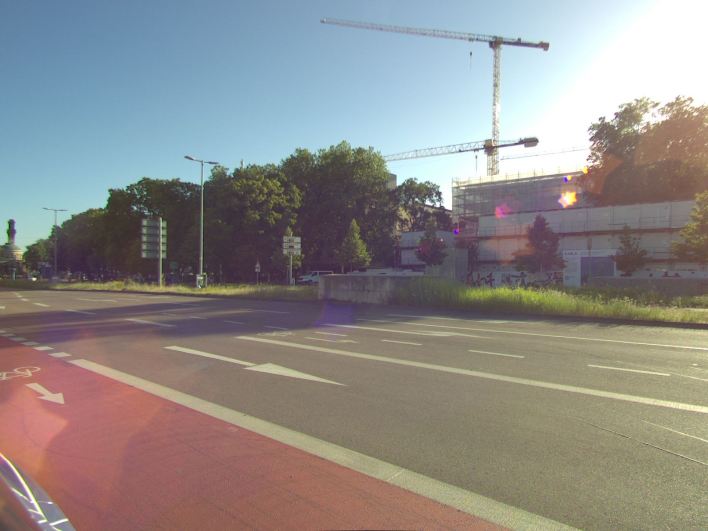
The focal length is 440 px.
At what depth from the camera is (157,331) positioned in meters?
11.4

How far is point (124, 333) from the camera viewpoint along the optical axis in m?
11.0

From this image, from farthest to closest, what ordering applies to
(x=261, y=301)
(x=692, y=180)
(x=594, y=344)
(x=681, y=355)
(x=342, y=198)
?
1. (x=342, y=198)
2. (x=692, y=180)
3. (x=261, y=301)
4. (x=594, y=344)
5. (x=681, y=355)

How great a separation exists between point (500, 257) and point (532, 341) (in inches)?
1782

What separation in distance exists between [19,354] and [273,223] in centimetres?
5401

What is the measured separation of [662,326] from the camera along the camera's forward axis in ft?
32.8

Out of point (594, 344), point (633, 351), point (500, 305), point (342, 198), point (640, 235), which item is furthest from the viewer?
point (342, 198)

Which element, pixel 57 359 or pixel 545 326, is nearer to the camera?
pixel 57 359

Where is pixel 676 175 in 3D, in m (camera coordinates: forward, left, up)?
(48.74, -36.75, 9.96)

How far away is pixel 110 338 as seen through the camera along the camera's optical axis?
1045cm

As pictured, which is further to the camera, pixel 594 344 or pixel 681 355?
pixel 594 344

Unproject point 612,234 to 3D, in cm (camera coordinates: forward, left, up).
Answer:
(4372, -2621, 305)

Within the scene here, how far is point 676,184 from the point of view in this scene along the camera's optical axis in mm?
49161

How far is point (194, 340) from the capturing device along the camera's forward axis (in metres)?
9.96

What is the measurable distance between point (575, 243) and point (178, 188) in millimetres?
62963

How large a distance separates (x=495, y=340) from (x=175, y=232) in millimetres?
77688

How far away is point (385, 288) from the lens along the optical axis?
54.0 feet

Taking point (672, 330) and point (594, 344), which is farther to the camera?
point (672, 330)

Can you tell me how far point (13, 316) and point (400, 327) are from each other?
14.4 m

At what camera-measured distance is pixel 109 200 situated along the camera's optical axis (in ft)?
265

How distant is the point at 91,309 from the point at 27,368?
1314 cm

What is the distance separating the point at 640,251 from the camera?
138ft

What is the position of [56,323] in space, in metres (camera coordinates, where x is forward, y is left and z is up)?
(13.75, 8.96, -1.70)
